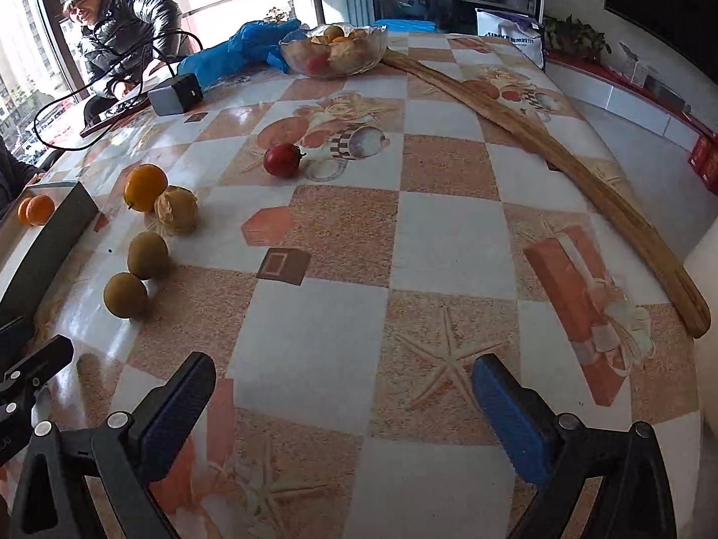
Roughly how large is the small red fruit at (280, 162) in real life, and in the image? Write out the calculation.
Real size ≈ 2.2 cm
Edge pixels: (275, 176), (288, 143)
Size in pixels = √((288 - 275)² + (176 - 143)²) = 35 px
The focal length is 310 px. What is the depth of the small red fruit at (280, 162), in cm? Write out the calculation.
Depth = focal length × real size / size in pixels = 310 × 2.2 / 35 = 19.5 cm
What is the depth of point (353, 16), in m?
1.120
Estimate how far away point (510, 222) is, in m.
0.154
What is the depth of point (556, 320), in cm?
11.8
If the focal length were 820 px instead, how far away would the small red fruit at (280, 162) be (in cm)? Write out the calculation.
Depth = focal length × real size / size in pixels = 820 × 2.2 / 35 = 51.5 cm
